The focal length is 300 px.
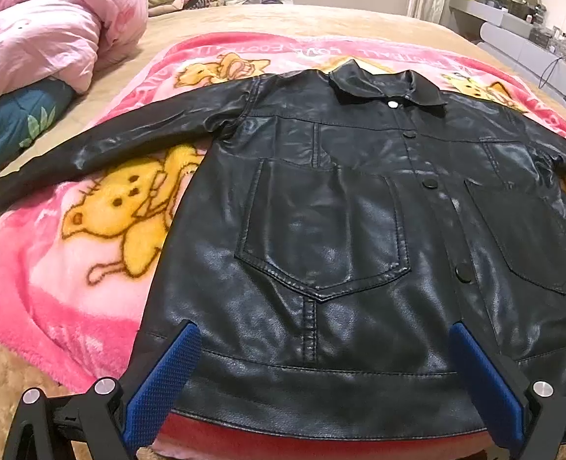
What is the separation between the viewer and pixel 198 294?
19.4 centimetres

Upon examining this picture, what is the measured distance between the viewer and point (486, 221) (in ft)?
0.81

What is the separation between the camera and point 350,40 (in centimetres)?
72.0

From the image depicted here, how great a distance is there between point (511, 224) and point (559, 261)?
0.222 ft

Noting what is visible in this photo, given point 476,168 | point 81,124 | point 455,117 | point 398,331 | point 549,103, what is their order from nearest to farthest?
point 398,331
point 476,168
point 455,117
point 81,124
point 549,103

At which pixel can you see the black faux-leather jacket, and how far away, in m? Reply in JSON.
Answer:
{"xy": [371, 242], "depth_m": 0.225}

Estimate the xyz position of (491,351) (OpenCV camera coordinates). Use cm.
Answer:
(6.6, 3.9, 7.5)

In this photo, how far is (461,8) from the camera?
1.86 meters

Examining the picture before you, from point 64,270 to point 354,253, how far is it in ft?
0.82

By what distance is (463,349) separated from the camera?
8.6 centimetres

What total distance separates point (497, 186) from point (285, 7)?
1.59 metres

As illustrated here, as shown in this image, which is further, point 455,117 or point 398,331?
point 455,117

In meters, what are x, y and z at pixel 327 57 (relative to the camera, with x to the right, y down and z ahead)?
(0.091, -0.401, 0.613)

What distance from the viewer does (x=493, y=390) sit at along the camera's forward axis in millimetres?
63

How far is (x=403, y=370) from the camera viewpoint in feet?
0.53

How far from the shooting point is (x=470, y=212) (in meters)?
0.26

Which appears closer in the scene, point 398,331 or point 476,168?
point 398,331
